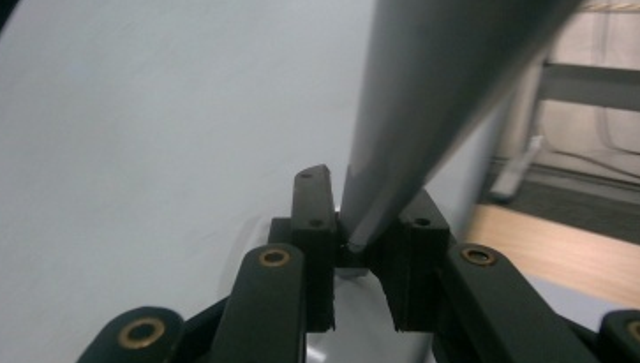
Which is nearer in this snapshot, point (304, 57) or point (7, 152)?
point (304, 57)

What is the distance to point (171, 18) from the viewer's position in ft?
0.684

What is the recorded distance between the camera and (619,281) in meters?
0.301

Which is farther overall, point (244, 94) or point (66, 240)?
point (66, 240)

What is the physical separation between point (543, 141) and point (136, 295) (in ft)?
5.965

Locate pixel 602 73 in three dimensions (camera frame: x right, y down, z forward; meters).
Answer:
(0.988, -0.380, 1.330)

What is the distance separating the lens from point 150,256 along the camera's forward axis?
16.1 centimetres

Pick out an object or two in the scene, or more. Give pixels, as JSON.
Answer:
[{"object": "grey marker", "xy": [434, 80]}]

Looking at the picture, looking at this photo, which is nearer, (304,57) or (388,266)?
(388,266)

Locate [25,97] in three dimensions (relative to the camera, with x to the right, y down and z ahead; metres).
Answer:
(-0.203, -0.058, 0.260)

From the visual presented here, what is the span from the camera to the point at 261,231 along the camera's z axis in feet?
0.458

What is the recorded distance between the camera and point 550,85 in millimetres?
1437

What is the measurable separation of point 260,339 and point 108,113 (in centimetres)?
19.8

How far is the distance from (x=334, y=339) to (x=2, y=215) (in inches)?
9.17

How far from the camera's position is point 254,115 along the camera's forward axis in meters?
0.159

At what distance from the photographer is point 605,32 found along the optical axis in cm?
176.8

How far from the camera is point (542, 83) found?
1.455 meters

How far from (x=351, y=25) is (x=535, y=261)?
0.271 m
